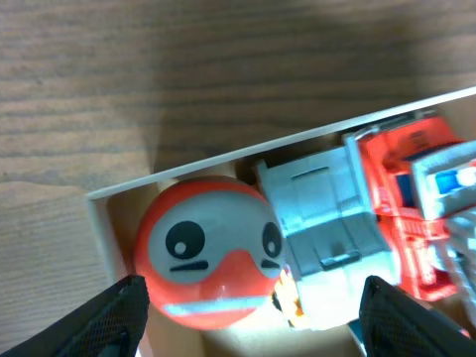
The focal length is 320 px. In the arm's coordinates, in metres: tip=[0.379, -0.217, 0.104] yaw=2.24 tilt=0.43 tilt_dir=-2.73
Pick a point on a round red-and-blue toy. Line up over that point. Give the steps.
Round red-and-blue toy: at (208, 249)
Going straight down, the gripper lands at: (240, 265)
Offset right in the picture ≈ -0.012 m
Offset up in the picture ≈ 0.006 m
Picture right, in the arm's axes = (cos(yaw), sin(yaw)) = (cos(2.24), sin(2.24)) = (-0.620, 0.784)
Picture up, in the arm's axes = (-sin(yaw), cos(yaw)) = (-0.784, -0.620)
Move = offset right × picture right + offset up × picture up = -0.012 × (-0.620, 0.784) + 0.006 × (-0.784, -0.620) = (0.003, -0.013) m
New position = tip + move = (0.379, -0.217) + (0.003, -0.013) = (0.382, -0.230) m
Distance to move = √(0.003² + (-0.013)²) = 0.013 m
Lined up to begin with (within 0.02 m)? 0.013 < 0.02, so yes
